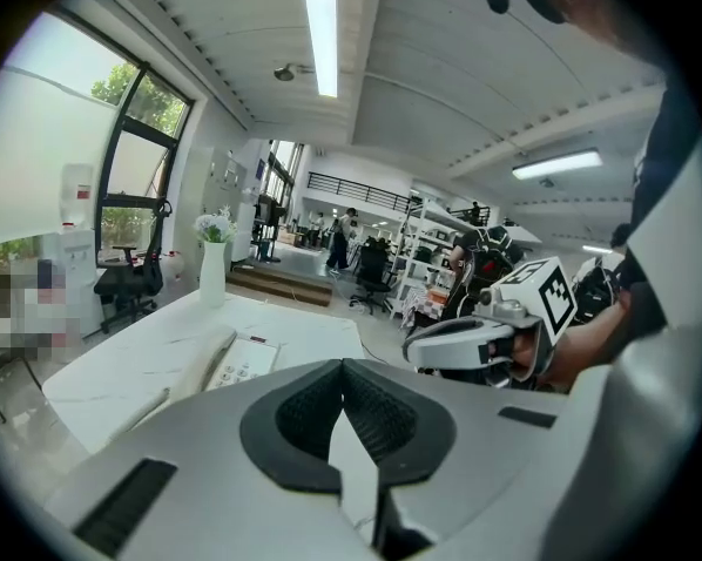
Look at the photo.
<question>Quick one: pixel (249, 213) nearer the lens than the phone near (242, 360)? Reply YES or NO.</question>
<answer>NO</answer>
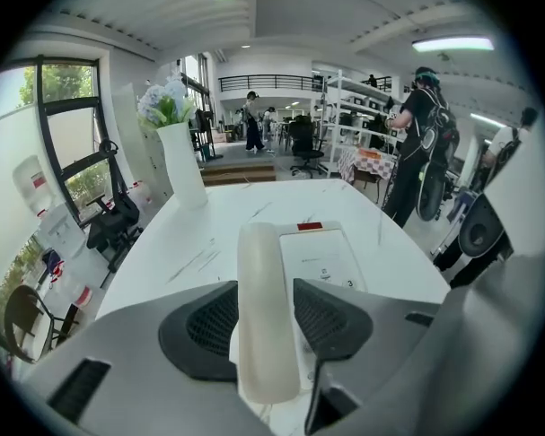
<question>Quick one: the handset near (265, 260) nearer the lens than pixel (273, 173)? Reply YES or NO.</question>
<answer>YES</answer>
